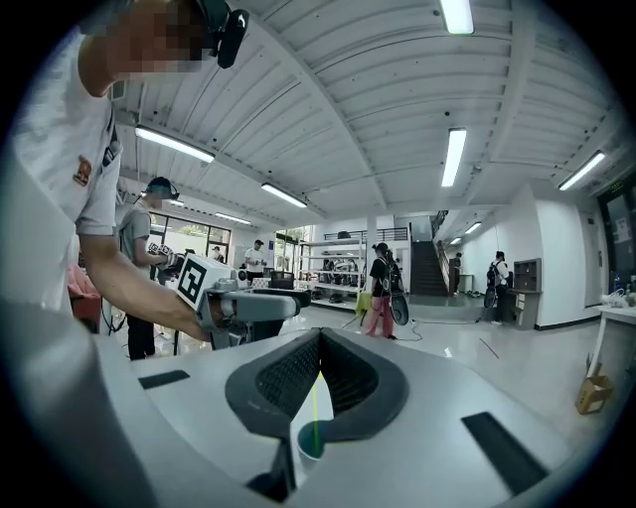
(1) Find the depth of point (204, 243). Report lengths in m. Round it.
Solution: 4.76 meters.
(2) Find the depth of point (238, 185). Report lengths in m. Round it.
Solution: 3.01 meters.
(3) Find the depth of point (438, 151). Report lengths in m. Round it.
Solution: 1.68 meters.
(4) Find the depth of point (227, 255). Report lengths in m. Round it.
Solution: 5.20 meters.
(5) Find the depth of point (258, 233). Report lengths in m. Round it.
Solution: 5.43 meters.
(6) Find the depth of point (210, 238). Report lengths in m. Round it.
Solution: 4.81 meters.
